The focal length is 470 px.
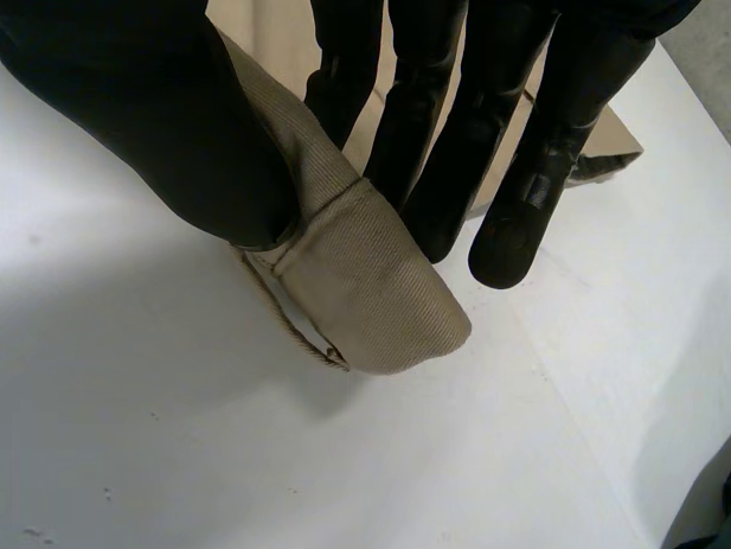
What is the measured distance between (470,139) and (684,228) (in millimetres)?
351

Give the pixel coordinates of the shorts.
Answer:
(374, 292)

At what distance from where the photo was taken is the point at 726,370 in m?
0.327

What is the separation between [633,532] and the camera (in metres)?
0.217

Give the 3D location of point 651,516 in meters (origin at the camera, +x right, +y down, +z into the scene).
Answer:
(0.139, 0.118, 0.227)

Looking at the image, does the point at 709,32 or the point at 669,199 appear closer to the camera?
the point at 669,199

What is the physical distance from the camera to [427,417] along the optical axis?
182mm

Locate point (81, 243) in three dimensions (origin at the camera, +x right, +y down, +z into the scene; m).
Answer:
(-0.088, -0.009, 0.141)

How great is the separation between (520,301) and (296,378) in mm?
132

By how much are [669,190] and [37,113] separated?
450mm

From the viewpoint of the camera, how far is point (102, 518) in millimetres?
118

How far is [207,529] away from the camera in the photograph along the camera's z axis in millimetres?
129

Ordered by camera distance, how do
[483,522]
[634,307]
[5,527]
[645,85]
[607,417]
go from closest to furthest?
[5,527] < [483,522] < [607,417] < [634,307] < [645,85]

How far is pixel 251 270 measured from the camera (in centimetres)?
16.6

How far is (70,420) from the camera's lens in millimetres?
123

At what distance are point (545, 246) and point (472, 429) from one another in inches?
5.05

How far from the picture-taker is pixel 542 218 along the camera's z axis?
0.118m

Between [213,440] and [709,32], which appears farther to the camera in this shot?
[709,32]
